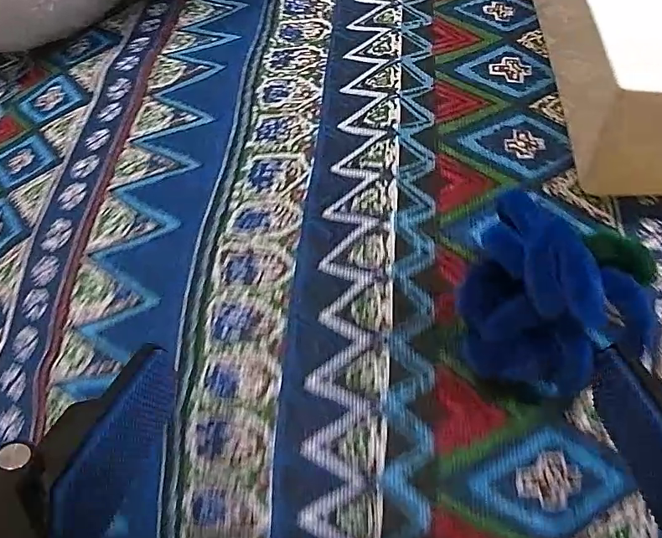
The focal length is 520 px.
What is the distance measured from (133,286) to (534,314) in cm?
11.8

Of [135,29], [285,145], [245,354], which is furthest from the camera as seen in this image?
[135,29]

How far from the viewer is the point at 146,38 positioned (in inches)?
8.35

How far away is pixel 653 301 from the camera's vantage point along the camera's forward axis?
0.128 metres

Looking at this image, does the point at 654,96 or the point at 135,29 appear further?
the point at 135,29

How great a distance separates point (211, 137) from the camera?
0.586ft

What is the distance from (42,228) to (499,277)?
159 millimetres

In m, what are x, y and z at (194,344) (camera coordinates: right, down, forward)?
(-0.039, 0.022, 0.145)

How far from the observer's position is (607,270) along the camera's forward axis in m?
0.108

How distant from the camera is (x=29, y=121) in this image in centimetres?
20.2

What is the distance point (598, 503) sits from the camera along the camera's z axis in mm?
109

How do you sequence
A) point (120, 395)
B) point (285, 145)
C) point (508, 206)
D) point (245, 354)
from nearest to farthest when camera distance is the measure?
point (120, 395), point (508, 206), point (245, 354), point (285, 145)

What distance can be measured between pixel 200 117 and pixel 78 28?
0.354 ft

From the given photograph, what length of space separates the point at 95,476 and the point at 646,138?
0.148 metres

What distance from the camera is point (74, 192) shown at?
0.583ft

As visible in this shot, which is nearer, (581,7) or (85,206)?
(581,7)

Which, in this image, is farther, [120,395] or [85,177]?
[85,177]

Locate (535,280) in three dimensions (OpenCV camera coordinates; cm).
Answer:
(4.1, 0.3, 10.0)

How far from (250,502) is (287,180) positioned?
9.8cm

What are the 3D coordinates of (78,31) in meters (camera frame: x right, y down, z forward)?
(-0.135, -0.118, 0.226)

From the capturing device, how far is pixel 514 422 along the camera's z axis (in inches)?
4.80

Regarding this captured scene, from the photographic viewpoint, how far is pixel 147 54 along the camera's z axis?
0.206 meters

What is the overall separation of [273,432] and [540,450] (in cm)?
6.8
